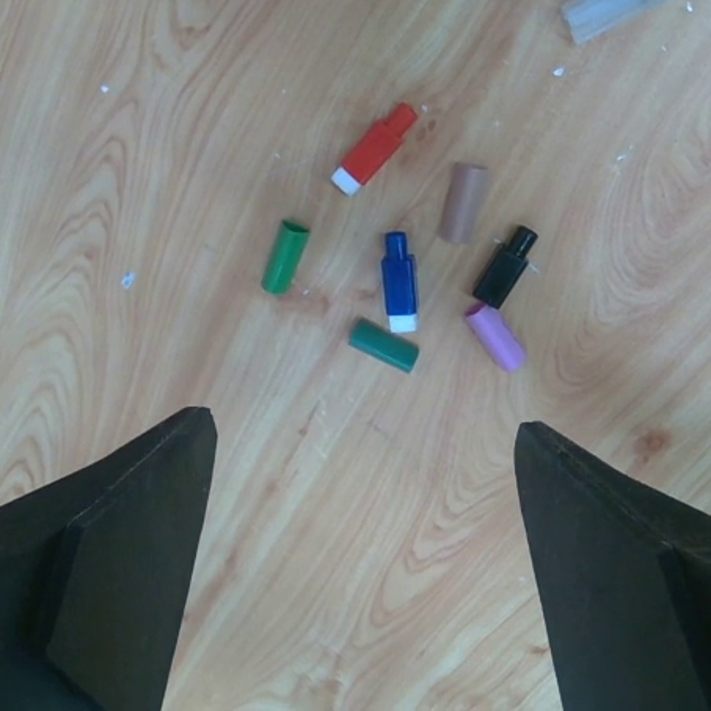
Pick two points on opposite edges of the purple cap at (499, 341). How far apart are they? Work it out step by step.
True span ≈ 3.3 cm
Edge pixels: (474, 305), (519, 368)
Span in the image = √((519 - 474)² + (368 - 305)²) = 77 px
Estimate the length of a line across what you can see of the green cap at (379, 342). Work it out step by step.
True span ≈ 3.1 cm
Edge pixels: (352, 329), (415, 361)
Span in the image = √((415 - 352)² + (361 - 329)²) = 71 px
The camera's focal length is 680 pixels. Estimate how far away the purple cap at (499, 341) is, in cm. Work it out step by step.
Depth = focal length × true span / span in the image = 680 × 3.3 / 77 = 29.1 cm
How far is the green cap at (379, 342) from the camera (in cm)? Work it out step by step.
Depth = focal length × true span / span in the image = 680 × 3.1 / 71 = 29.7 cm
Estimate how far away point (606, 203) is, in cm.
26.5
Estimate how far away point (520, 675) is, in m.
0.36
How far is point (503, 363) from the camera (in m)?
0.29
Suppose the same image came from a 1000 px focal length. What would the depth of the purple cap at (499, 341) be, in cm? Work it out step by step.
Depth = focal length × true span / span in the image = 1000 × 3.3 / 77 = 42.9 cm
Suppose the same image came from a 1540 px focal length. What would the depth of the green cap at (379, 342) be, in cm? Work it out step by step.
Depth = focal length × true span / span in the image = 1540 × 3.1 / 71 = 67.2 cm
